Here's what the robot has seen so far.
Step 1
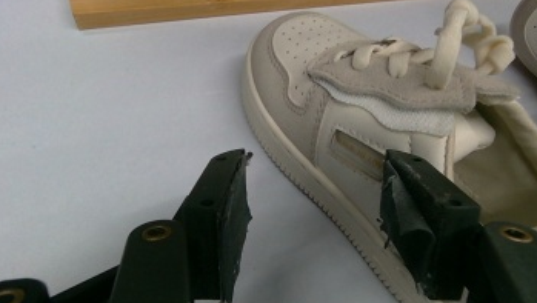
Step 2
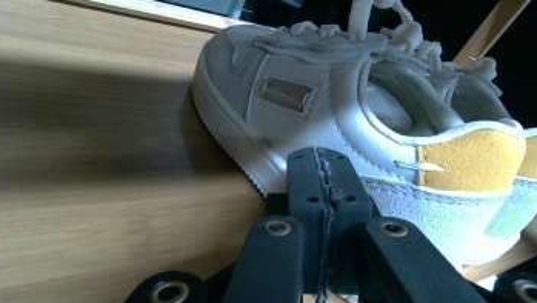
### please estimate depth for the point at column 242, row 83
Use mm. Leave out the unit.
139

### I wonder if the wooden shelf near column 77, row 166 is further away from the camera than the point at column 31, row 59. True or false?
false

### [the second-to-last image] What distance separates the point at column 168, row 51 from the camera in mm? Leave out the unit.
187

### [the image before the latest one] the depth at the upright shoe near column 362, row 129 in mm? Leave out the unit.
114

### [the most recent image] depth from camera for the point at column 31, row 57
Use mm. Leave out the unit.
151

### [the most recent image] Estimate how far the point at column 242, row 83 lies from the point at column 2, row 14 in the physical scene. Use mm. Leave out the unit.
122

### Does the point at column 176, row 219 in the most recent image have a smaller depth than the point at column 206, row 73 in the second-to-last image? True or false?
true

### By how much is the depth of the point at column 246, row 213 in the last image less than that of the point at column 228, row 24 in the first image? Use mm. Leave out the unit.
74

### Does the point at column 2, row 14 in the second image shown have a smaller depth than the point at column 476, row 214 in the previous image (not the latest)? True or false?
false

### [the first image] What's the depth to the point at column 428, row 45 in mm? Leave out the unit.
235

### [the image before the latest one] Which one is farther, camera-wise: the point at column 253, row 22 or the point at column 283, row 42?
point at column 253, row 22

